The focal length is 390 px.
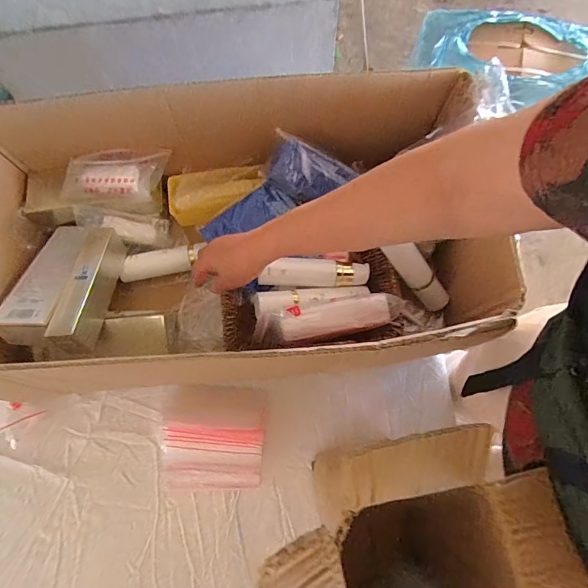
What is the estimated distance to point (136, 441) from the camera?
59.4 centimetres

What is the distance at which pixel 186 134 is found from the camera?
58.3cm

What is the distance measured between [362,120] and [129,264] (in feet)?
1.39

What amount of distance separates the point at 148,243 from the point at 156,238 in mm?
15

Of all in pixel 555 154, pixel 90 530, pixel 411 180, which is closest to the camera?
pixel 555 154

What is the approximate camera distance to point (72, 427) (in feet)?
1.96

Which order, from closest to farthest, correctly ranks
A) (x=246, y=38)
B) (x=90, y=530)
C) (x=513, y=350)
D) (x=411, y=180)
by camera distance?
1. (x=411, y=180)
2. (x=513, y=350)
3. (x=90, y=530)
4. (x=246, y=38)

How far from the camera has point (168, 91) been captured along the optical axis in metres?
0.51

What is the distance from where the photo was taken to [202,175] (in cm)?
64.5

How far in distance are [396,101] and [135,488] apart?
2.199 ft

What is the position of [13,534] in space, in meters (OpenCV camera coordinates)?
(-0.411, 0.352, 0.568)

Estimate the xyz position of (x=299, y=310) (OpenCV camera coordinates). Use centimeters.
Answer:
(0.7, 2.2, 51.1)

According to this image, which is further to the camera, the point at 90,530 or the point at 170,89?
the point at 90,530

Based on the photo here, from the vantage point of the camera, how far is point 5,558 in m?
0.56

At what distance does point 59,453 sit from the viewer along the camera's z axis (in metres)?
0.59

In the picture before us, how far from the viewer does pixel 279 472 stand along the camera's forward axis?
22.65 inches

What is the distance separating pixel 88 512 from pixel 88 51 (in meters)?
0.73

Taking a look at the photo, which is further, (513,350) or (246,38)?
(246,38)

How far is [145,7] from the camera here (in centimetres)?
58.8

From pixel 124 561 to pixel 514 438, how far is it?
1.788ft

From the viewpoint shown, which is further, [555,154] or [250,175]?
[250,175]

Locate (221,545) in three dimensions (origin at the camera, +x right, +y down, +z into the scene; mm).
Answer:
(-103, 359, 554)

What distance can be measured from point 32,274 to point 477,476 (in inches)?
23.95
